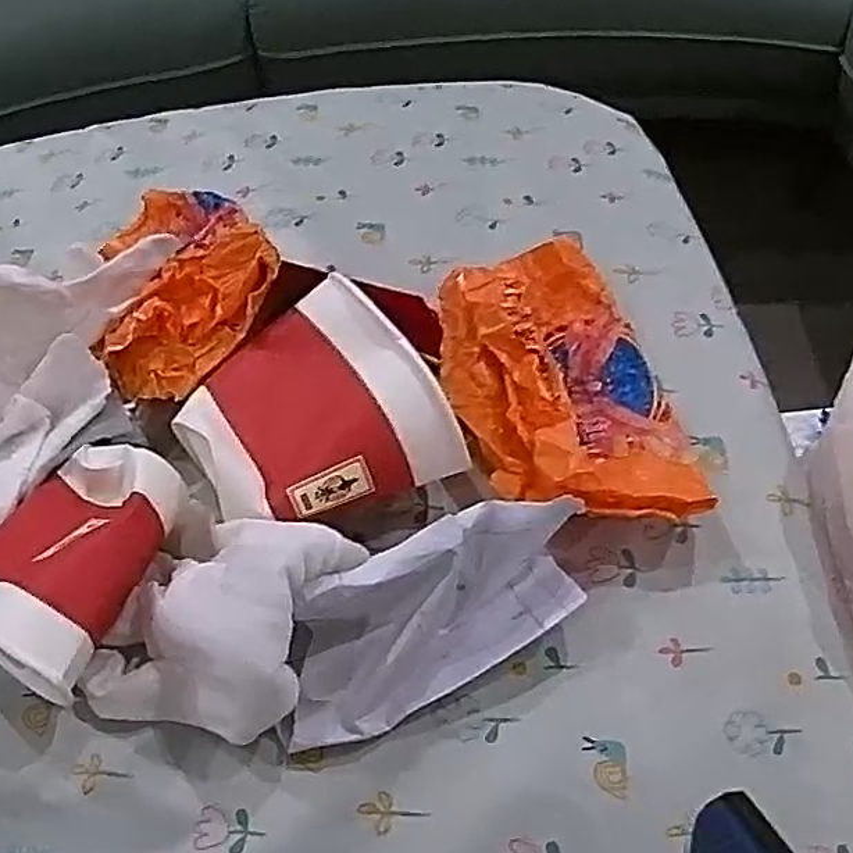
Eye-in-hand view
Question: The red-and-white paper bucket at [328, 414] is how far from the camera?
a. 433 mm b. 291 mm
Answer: b

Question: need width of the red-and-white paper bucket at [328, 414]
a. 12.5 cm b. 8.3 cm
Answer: b

